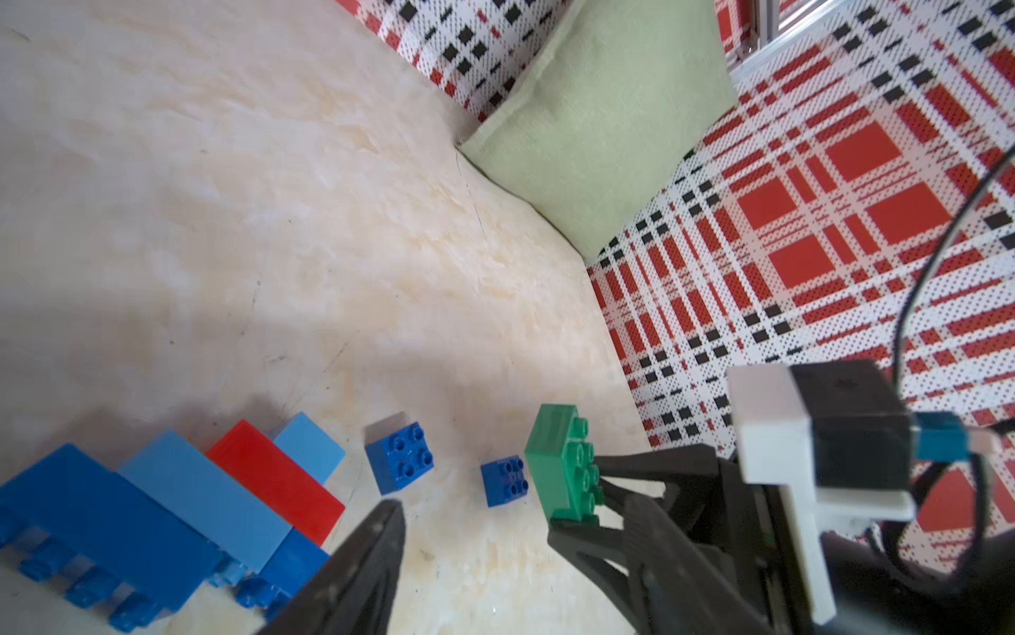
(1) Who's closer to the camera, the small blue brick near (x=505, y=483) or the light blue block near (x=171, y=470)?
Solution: The light blue block.
